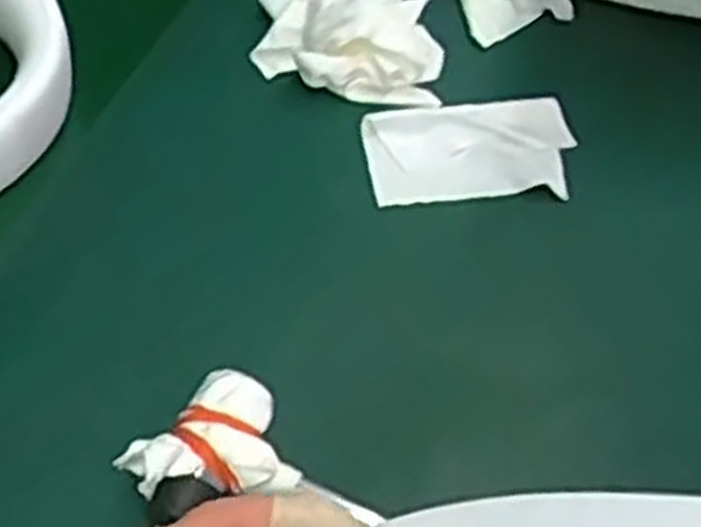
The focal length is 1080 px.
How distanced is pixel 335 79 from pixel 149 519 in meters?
0.231

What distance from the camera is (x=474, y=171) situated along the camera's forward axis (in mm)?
502

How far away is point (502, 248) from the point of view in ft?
1.606

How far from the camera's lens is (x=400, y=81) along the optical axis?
1.712ft

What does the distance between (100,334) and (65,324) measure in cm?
1.5

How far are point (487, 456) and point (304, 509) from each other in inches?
7.87

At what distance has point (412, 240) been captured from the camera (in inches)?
18.64

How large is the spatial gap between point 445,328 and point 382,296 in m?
0.030

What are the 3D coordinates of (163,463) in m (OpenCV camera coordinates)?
(-0.065, 0.069, 0.374)

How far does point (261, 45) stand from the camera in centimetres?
53.5

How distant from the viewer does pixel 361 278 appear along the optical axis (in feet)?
1.532

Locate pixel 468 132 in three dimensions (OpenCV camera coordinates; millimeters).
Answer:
(56, -62, 513)

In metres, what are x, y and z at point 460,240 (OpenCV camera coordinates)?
(0.048, -0.010, 0.478)

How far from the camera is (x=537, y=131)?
516mm

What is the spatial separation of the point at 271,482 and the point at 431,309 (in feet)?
0.380

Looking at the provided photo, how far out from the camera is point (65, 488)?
40.0 cm

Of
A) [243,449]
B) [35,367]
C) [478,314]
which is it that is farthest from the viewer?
[478,314]

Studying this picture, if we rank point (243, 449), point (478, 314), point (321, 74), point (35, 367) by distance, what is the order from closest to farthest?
point (243, 449) → point (35, 367) → point (478, 314) → point (321, 74)

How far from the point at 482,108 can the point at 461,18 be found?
0.215ft

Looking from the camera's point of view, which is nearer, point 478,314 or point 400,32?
point 478,314

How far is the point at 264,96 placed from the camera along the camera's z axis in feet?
1.711

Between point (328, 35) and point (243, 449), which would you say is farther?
point (328, 35)

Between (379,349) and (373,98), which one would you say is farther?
(373,98)
